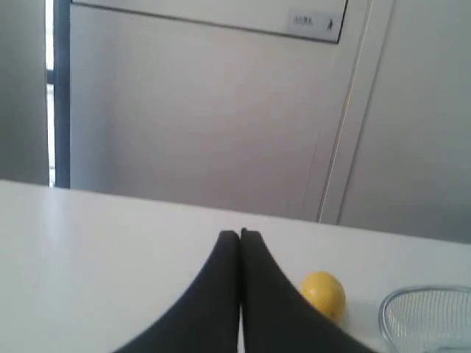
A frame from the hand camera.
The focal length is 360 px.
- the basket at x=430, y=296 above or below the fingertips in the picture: below
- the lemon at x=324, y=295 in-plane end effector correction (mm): 107 right / 238 down
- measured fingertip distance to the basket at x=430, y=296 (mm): 434
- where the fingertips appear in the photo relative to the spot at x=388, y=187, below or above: below
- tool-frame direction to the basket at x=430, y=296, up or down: down
